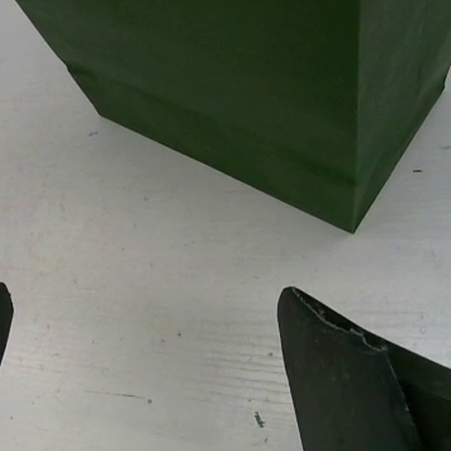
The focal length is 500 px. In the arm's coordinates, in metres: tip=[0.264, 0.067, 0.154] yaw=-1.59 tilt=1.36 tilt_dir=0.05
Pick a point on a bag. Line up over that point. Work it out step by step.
Bag: pixel (252, 84)
Where the gripper would land: (236, 383)
Gap right in the picture ≈ 0.035 m
Gap up in the picture ≈ 0.104 m
Picture right, in the arm's axes = (cos(yaw), sin(yaw)) = (cos(-1.59), sin(-1.59)) = (-0.019, -1.000)
Picture up, in the arm's axes = (-sin(yaw), cos(yaw)) = (1.000, -0.019)
Move = gap right × picture right + gap up × picture up = 0.035 × (-0.019, -1.000) + 0.104 × (1.000, -0.019) = (0.103, -0.037) m
Goal = tip + move = (0.264, 0.067) + (0.103, -0.037) = (0.367, 0.030) m
Distance to move = √(0.103² + (-0.037)²) = 0.109 m
Already lined up (within 0.02 m)? 0.109 ≥ 0.02, so no
